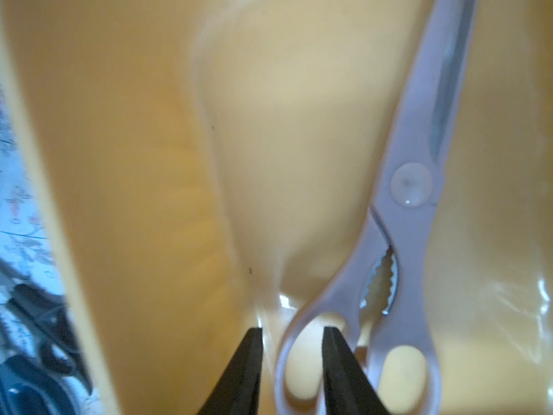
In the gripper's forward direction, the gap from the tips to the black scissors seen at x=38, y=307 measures 3.8 cm.
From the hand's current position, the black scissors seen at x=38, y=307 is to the left.
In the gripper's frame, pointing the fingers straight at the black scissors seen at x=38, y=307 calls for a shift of 15.7 cm left and 2.7 cm down.
